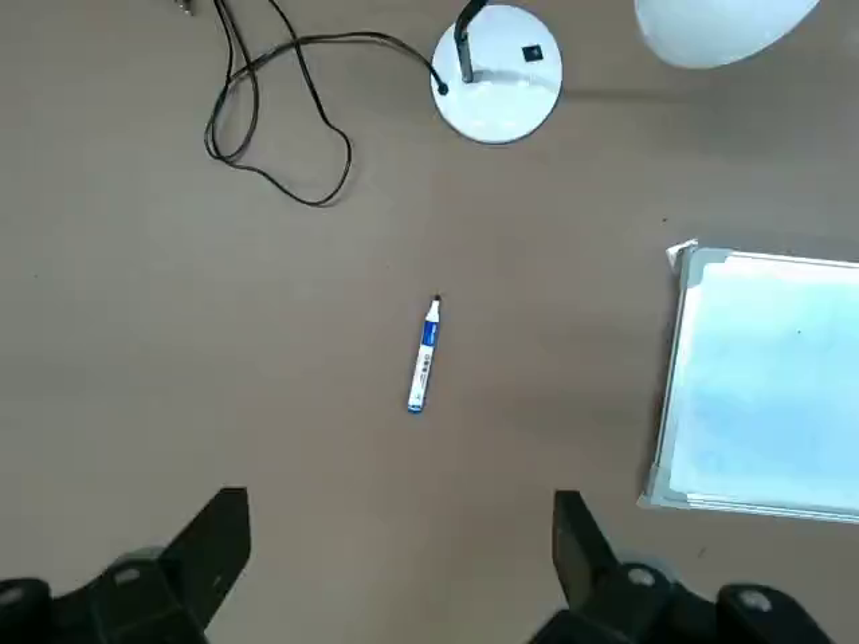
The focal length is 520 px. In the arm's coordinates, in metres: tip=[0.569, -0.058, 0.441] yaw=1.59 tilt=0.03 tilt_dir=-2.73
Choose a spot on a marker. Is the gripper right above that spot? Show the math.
Marker: at (423, 354)
Where the gripper would land: (436, 337)
Offset right in the image ~ -0.014 m
Offset up in the image ~ -0.019 m
Image right, in the arm's axes = (cos(yaw), sin(yaw)) = (cos(1.59), sin(1.59)) = (-0.019, 1.000)
Image up, in the arm's axes = (-sin(yaw), cos(yaw)) = (-1.000, -0.019)
Move = offset right * image right + offset up * image up = -0.014 * (-0.019, 1.000) + (-0.019) * (-1.000, -0.019) = (0.019, -0.014) m
Goal = tip + move = (0.569, -0.058) + (0.019, -0.014) = (0.588, -0.072) m
Distance to move = sqrt(0.019**2 + (-0.014)**2) = 0.024 m
Lined up (within 0.02 m)? 0.024 >= 0.02, so no
